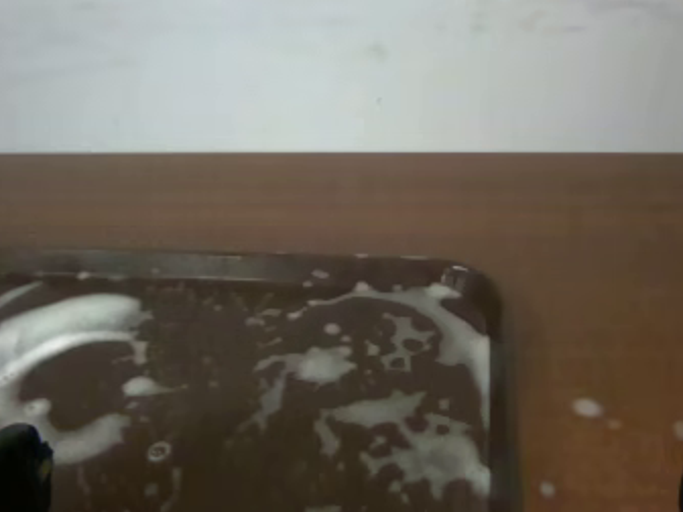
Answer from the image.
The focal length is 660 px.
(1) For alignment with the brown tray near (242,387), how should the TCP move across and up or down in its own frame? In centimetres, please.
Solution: 6.5 centimeters to the left, 15.8 centimeters down
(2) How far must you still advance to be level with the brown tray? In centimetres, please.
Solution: 21.3 centimeters
